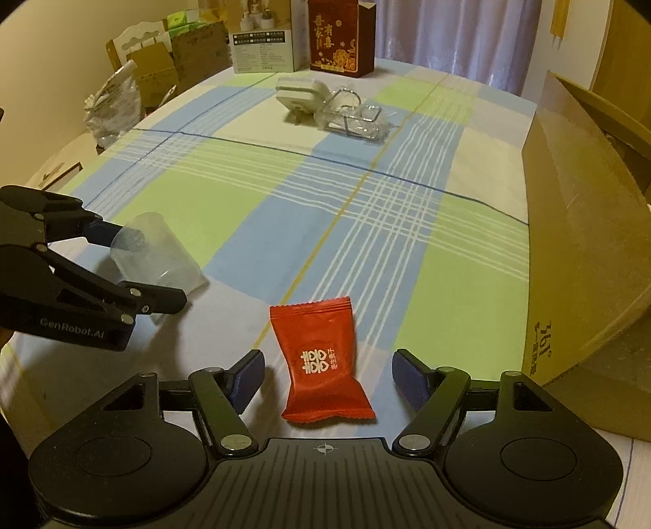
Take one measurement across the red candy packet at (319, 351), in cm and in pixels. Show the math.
Physical span ≈ 5.6 cm
Edge pixels: (314, 303), (328, 417)
Apparent span = √((328 - 314)² + (417 - 303)²) = 115 px
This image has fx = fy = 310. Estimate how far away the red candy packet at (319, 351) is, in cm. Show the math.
Distance from the camera = focal length · physical span / apparent span = 310 · 5.6 / 115 = 15.1 cm
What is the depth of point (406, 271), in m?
0.21
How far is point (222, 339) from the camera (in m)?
0.18
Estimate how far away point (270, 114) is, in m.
0.36
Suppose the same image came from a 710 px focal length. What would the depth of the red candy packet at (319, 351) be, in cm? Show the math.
Distance from the camera = focal length · physical span / apparent span = 710 · 5.6 / 115 = 34.6 cm
